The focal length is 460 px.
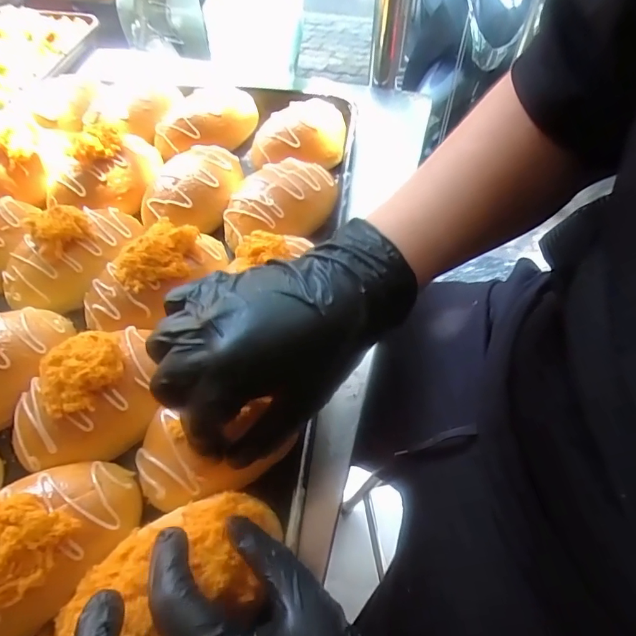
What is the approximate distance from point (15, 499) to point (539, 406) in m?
0.316

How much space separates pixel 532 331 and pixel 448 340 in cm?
8.3

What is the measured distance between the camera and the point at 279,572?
0.228 m

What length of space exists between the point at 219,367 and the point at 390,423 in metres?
0.247

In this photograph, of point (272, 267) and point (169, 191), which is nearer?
point (272, 267)

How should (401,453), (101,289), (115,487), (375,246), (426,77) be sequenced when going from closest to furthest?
(375,246) → (115,487) → (101,289) → (401,453) → (426,77)

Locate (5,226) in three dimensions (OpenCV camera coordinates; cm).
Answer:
(-28.2, -8.3, 41.6)

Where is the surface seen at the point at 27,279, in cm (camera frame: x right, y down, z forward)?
(-24.0, -3.2, 37.9)

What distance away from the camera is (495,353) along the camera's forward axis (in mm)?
367

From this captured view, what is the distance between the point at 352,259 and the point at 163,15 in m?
2.372

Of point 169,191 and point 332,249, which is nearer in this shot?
point 332,249

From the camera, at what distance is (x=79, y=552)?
260mm

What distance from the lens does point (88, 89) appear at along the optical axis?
21.36 inches

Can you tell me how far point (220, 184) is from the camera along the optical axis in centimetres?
44.4

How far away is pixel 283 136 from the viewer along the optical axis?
0.486 meters

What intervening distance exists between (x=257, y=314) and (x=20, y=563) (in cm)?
18.5

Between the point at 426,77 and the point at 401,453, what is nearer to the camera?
the point at 401,453

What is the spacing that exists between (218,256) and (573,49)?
0.290 meters

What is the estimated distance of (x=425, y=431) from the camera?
0.382 meters

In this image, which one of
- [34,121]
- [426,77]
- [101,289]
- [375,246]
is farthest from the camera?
[426,77]

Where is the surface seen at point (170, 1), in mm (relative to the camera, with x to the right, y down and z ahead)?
(-660, -1417, 2048)

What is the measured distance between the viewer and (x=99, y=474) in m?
0.290

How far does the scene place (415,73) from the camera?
69.54 inches
